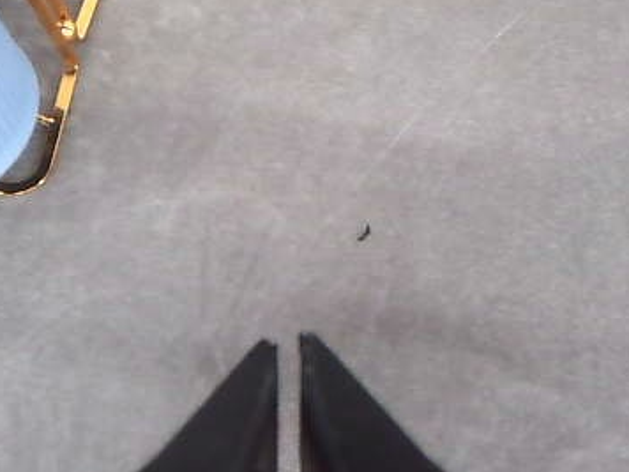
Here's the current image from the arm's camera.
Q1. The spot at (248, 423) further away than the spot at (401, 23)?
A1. No

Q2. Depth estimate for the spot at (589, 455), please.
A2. The z-distance from the camera to the spot at (589, 455) is 279 millimeters.

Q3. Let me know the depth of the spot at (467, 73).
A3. The spot at (467, 73) lies at roughly 333 millimeters from the camera.

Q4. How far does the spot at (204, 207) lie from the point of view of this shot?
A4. The spot at (204, 207) appears at a camera distance of 309 millimeters.

